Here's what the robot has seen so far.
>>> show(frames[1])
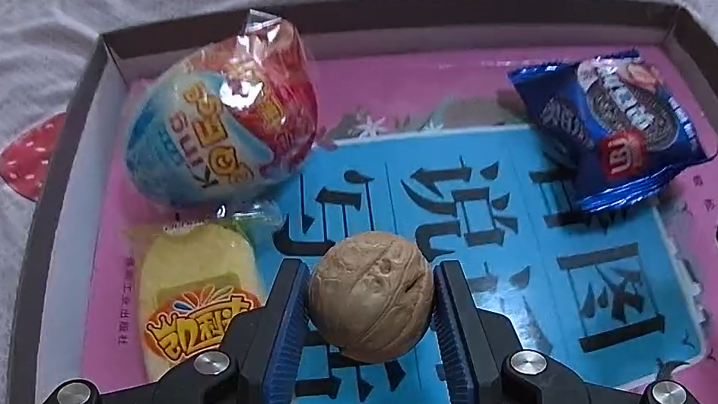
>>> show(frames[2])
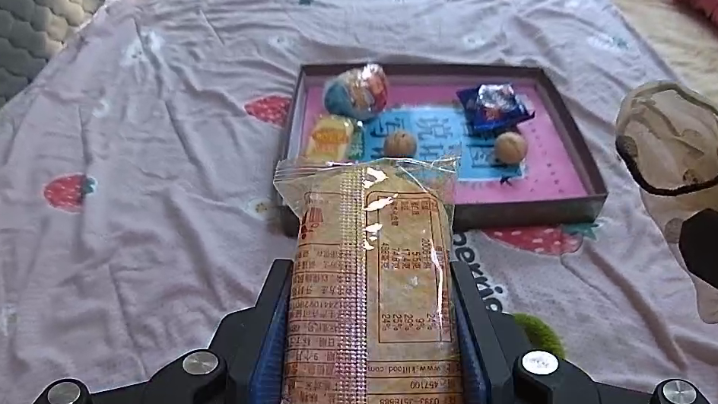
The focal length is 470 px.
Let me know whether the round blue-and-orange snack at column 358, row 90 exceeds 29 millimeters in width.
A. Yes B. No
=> A
